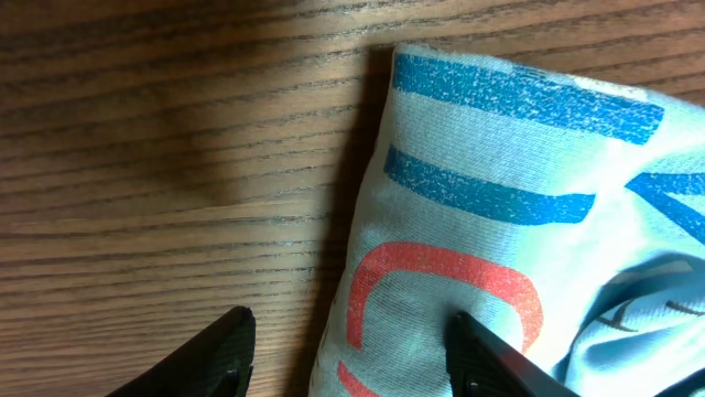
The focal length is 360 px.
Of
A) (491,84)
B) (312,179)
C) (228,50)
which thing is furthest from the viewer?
(312,179)

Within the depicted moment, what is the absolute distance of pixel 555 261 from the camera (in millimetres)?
92

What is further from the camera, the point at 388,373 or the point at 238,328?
the point at 388,373

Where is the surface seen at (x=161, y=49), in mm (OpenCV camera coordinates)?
(-48, -38, 89)

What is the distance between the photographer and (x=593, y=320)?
0.406 feet

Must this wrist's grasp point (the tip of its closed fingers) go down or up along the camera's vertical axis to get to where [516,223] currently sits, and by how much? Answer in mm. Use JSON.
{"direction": "up", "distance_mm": 28}

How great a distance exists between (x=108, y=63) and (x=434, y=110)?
8.0 centimetres

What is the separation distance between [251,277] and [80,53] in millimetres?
82

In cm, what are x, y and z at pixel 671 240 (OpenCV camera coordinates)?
(9.7, 1.3, 10.8)

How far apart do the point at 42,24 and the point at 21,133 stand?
0.095 feet

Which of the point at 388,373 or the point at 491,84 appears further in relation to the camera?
the point at 388,373

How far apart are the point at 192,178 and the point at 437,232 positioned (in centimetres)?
7.3

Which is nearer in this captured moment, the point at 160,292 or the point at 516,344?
the point at 516,344

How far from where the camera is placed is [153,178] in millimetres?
104

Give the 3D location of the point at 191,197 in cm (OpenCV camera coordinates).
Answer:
(-5.0, -0.1, 10.9)

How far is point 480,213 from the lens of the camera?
0.267 ft

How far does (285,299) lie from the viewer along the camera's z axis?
138 millimetres

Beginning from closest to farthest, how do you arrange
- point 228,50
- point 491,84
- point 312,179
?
point 491,84 → point 228,50 → point 312,179

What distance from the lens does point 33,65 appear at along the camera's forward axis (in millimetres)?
85

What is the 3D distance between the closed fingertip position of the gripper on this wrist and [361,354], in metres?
0.018

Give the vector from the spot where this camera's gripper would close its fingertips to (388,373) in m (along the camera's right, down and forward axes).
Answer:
(0.011, 0.017, 0.010)

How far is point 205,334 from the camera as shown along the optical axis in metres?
0.074

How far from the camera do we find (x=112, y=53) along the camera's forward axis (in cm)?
8.7

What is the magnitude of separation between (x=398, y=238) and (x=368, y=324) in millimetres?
30

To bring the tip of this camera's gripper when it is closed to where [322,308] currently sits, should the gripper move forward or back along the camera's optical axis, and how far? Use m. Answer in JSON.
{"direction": "forward", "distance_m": 0.049}

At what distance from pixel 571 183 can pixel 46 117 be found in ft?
0.421

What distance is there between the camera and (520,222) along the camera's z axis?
81 millimetres
